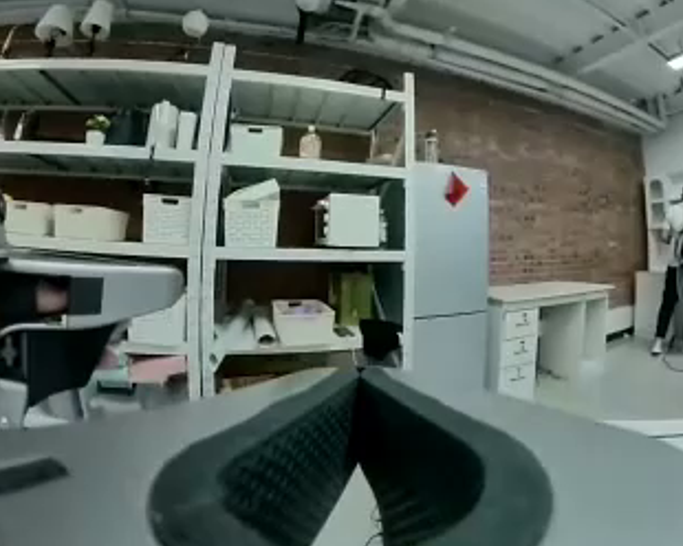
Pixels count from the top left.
How far from the camera would you say the spot at pixel (397, 40) is?
A: 0.91 meters B: 1.88 meters
B
Camera distance of the spot at pixel (307, 331)?
A: 3.09 meters B: 0.69 meters C: 1.46 meters
C
depth from camera for the spot at pixel (653, 146)
A: 2.89 meters B: 4.97 meters
A
